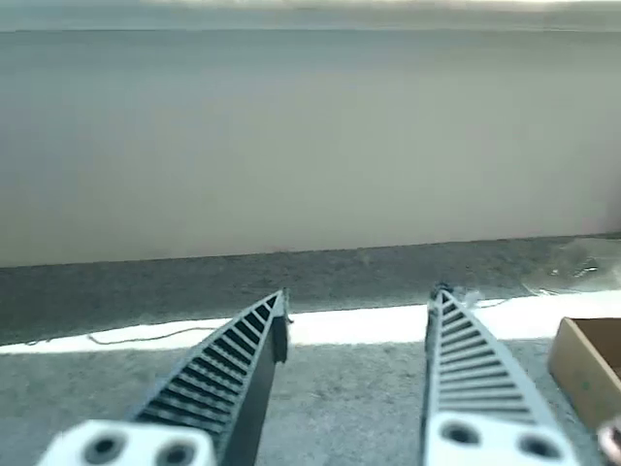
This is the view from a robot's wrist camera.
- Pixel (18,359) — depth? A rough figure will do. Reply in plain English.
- It's roughly 0.36m from the lens.
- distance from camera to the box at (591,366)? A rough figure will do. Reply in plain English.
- The depth is 0.29m.
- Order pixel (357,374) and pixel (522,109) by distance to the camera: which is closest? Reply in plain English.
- Pretty sure it's pixel (357,374).
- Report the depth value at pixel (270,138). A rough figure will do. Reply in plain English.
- The camera is 0.46m from pixel (270,138).
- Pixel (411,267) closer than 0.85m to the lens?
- yep
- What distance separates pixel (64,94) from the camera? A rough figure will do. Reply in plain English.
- 0.42m.
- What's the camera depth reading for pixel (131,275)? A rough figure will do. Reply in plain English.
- Maybe 0.47m.
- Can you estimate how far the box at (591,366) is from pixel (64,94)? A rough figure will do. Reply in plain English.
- 0.49m
